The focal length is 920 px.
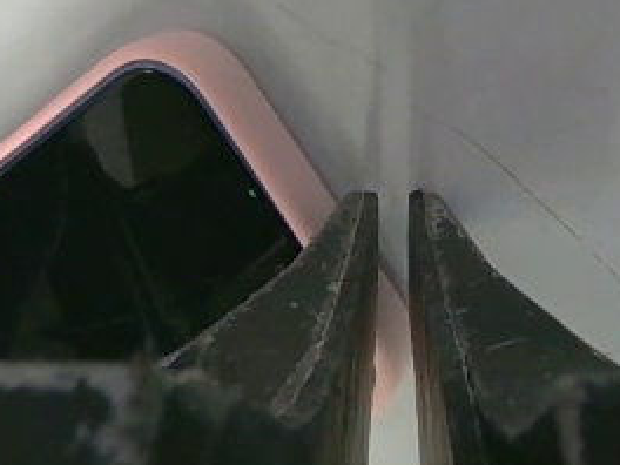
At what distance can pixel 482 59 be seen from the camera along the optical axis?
13.4 cm

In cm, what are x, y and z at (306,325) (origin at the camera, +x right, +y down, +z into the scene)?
(0.0, 0.9, 9.4)

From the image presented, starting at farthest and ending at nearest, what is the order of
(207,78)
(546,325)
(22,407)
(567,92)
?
(207,78), (567,92), (546,325), (22,407)

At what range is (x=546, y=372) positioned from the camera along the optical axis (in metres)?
0.08

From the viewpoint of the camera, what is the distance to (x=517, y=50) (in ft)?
0.43

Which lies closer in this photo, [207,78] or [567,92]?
[567,92]

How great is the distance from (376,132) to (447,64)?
1.8 centimetres

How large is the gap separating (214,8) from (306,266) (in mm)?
60

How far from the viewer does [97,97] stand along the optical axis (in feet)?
0.52

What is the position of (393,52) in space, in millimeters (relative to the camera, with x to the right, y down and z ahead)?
(13, -28, 140)

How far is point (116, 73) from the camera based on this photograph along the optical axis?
0.16m

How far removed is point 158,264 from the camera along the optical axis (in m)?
0.17

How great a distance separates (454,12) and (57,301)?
98mm

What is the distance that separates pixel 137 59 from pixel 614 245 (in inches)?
3.27

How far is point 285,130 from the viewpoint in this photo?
0.15 m

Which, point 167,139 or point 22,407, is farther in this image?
point 167,139

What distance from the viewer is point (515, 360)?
3.24 inches

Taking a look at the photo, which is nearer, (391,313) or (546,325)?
(546,325)

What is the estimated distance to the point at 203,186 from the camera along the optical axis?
15.6 centimetres

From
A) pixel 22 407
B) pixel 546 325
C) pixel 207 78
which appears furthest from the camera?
pixel 207 78

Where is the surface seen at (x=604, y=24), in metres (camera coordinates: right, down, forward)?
(0.041, -0.029, 0.122)

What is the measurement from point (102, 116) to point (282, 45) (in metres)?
0.03

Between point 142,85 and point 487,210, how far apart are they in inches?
2.37
